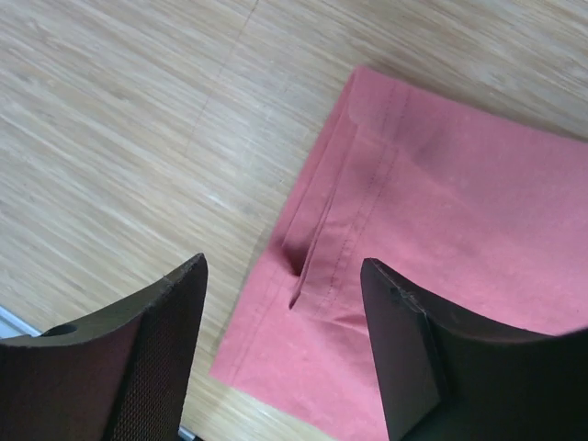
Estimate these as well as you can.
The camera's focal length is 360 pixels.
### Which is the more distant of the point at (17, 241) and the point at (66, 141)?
The point at (17, 241).

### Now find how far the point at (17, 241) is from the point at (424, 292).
12.5 inches.

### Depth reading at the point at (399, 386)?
4.0 inches.

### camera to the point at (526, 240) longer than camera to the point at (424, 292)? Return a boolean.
True

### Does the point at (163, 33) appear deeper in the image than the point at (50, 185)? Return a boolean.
False

